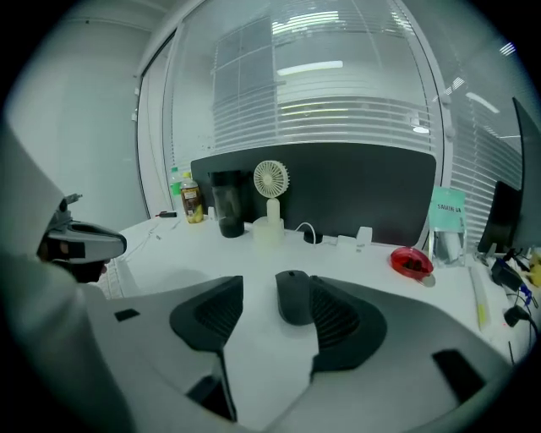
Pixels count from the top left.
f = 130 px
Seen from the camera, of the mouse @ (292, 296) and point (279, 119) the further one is point (279, 119).
